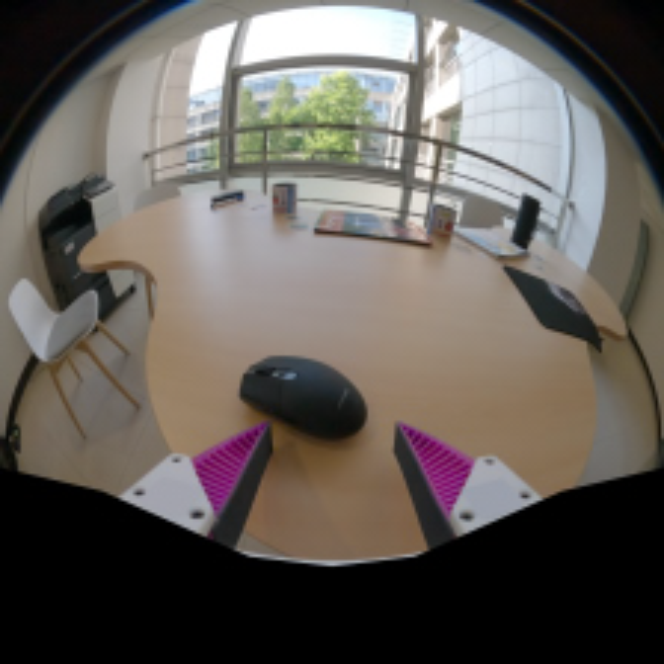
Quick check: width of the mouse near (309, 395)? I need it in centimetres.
5.6 cm
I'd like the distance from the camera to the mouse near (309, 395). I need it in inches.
7.6 in
